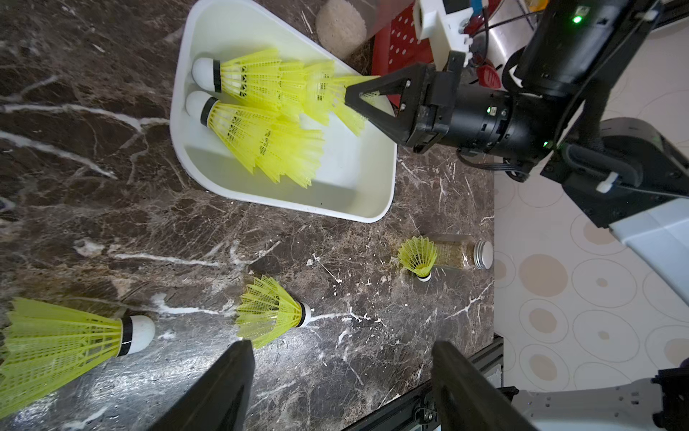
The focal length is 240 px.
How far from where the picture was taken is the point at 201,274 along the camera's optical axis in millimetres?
237

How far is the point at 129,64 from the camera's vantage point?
0.681 ft

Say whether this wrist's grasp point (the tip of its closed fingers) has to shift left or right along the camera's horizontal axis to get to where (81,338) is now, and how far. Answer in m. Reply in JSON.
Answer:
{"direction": "left", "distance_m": 0.172}

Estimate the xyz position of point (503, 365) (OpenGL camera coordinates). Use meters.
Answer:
(0.473, -0.408, -0.699)

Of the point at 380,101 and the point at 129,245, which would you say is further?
the point at 380,101

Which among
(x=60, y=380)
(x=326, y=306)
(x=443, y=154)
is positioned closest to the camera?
(x=60, y=380)

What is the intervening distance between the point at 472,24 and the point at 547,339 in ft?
2.42

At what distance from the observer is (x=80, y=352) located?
0.517ft

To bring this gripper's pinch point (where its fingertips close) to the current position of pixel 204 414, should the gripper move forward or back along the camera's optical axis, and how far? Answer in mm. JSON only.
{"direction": "back", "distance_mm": 33}

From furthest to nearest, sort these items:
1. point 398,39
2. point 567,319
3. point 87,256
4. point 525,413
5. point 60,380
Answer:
point 567,319, point 525,413, point 398,39, point 87,256, point 60,380

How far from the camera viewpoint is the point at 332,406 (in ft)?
1.08

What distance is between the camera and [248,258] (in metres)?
0.27

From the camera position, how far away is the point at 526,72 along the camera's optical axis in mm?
205

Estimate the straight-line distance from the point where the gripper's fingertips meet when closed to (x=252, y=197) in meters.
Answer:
0.14

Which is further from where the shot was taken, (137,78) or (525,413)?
(525,413)

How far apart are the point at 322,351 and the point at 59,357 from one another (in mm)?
244

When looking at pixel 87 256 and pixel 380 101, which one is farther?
pixel 380 101

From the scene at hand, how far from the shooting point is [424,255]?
0.41 m

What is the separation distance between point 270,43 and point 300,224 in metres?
0.18

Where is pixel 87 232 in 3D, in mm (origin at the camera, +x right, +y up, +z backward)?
(-199, -12, -189)

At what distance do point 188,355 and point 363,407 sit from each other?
269 mm

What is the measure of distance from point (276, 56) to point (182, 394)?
12.52 inches

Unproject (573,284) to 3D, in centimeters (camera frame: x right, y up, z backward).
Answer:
(58.6, -16.2, -60.4)

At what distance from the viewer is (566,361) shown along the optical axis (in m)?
0.60

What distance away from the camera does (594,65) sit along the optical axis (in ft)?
0.58

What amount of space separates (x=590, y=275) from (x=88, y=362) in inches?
34.93

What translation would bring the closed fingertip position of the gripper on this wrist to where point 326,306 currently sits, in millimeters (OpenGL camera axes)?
(-19, -66, -232)
